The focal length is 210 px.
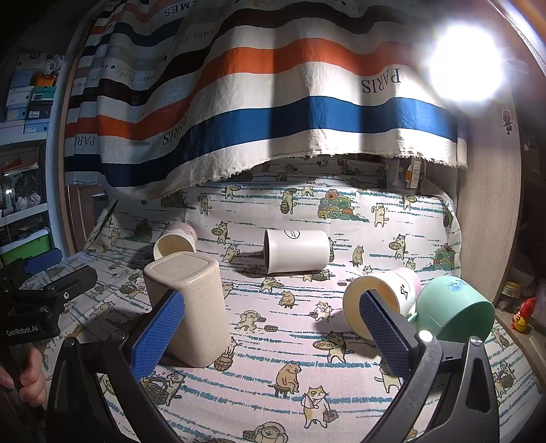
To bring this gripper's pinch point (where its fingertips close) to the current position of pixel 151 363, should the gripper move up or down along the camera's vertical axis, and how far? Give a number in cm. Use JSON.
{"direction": "down", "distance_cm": 1.9}

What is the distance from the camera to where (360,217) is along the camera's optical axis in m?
0.407

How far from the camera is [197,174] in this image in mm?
357

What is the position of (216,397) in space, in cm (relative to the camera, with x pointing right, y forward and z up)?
(-5.1, 13.8, -15.1)

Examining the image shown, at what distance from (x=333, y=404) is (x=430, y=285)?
175 mm

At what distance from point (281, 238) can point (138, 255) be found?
383 millimetres

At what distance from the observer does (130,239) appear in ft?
1.645

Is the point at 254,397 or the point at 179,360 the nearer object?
the point at 254,397

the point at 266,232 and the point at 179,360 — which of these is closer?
the point at 179,360

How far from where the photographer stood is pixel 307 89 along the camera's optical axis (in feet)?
1.018

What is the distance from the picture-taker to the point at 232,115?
319 mm

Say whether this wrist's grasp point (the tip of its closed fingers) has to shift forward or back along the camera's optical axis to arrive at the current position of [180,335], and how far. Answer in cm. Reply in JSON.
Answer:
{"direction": "forward", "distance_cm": 3.0}

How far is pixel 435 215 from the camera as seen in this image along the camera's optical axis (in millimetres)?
370

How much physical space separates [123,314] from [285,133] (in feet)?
1.365

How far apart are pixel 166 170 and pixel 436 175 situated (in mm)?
652

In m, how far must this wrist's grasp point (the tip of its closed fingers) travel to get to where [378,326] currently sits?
0.068

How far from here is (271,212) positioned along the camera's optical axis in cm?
44.6

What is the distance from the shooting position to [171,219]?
49.0 cm

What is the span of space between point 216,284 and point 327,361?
0.459 ft

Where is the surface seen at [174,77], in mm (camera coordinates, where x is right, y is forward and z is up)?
(-245, 374, 378)

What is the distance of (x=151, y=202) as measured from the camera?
1.627 feet

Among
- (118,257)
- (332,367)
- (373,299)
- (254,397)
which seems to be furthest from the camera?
(118,257)

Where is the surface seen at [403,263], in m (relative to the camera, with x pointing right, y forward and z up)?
(0.275, 0.378, -0.072)

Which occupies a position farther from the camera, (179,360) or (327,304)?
(327,304)

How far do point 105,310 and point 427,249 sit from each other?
62.8 centimetres

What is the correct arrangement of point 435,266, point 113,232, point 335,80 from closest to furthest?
point 335,80 < point 435,266 < point 113,232

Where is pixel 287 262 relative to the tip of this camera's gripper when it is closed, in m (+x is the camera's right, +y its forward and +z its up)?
(0.023, 0.223, -0.019)
